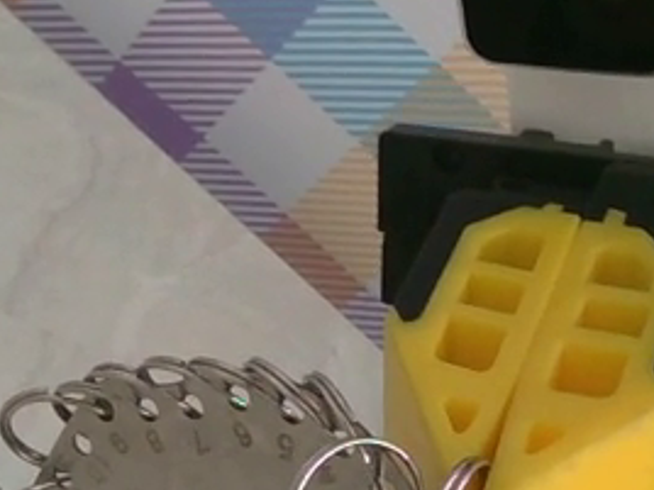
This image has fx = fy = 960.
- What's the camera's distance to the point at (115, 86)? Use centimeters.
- 75.4 centimeters.
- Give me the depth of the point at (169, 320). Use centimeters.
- 58.2 centimeters.
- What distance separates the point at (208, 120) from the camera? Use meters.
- 0.746 meters.
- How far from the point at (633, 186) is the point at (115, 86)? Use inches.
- 24.7 inches.
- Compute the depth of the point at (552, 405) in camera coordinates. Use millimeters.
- 143 millimeters.
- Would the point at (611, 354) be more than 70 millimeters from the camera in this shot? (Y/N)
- Y.
